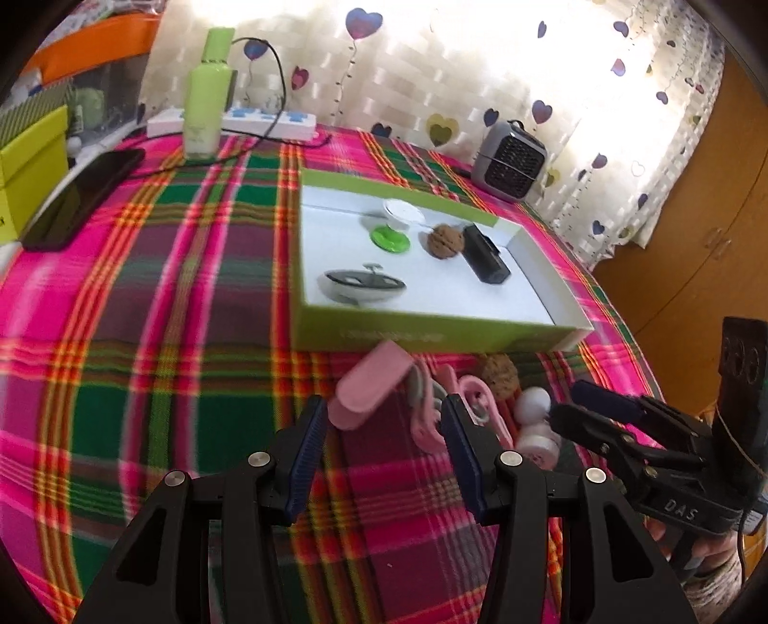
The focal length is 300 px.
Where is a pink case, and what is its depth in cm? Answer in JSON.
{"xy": [364, 389], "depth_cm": 12.3}
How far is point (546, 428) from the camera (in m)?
0.14
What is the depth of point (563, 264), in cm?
37.7
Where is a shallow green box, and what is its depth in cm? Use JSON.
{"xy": [337, 209], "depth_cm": 23.7}
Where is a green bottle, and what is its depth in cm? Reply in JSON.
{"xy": [201, 122], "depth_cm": 20.4}
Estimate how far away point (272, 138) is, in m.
0.32
